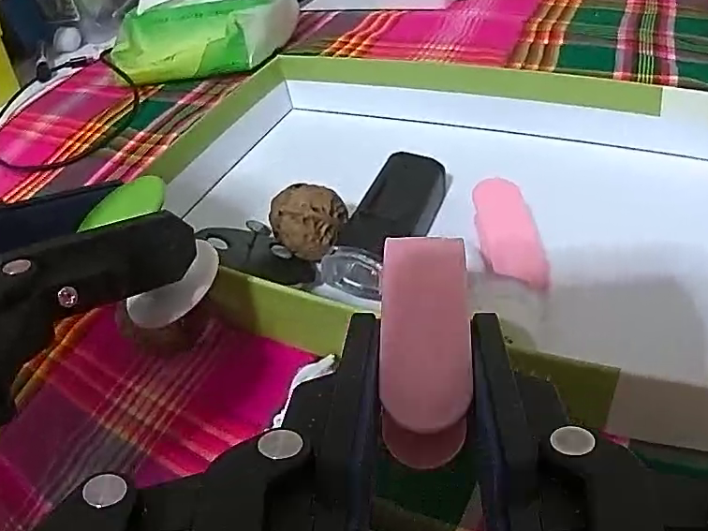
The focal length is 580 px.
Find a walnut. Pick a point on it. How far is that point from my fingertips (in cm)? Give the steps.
Where the fingertips would meet: pixel (422, 345), depth ≈ 12.9 cm
Walnut: pixel (308, 215), depth ≈ 20.8 cm
Ahead = object depth − fingertip depth = 20.8 − 12.9 = 7.9 cm
Right of the fingertips ≈ -4.1 cm
Down from the fingertips ≈ -2.6 cm
Total distance = √(ahead² + right² + down²) = √(7.9² + (-4.1)² + (-2.6)²) = 9.3 cm
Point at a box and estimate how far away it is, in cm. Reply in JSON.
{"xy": [636, 182], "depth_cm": 23.9}
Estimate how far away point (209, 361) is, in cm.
19.2
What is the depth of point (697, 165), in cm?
24.1
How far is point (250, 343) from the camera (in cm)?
19.7
